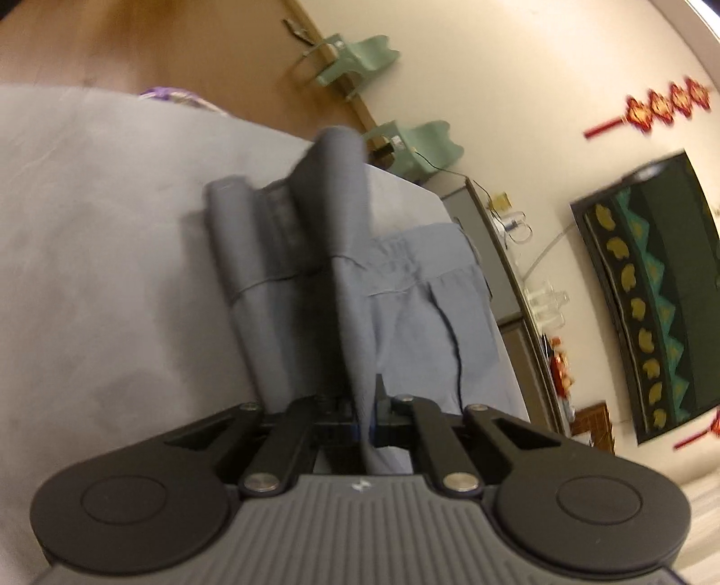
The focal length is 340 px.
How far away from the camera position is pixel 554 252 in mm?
1510

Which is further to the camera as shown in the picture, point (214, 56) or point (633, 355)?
point (633, 355)

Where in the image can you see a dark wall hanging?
(653,306)

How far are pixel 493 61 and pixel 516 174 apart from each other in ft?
2.355

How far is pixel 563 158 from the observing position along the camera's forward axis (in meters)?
1.396

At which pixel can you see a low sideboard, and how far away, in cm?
[509, 288], 135.5 cm

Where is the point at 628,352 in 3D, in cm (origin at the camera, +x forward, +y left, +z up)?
(129.7, -138.4, -25.8)

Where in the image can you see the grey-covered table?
(113, 270)

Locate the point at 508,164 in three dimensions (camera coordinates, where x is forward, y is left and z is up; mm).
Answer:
(1548, -785, 734)

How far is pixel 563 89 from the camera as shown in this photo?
1296 millimetres

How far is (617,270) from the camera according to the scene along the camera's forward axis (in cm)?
127.8

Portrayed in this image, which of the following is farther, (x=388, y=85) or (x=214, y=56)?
(x=388, y=85)

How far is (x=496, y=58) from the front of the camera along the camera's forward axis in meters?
1.422

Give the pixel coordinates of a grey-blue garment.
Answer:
(405, 306)

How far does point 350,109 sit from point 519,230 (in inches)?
50.88

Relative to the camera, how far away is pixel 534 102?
1.397 meters

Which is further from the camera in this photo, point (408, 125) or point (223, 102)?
point (408, 125)

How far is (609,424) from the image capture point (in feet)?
4.706

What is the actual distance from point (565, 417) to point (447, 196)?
127.2 centimetres

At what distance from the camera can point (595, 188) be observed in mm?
1346

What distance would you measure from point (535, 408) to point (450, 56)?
6.516 feet
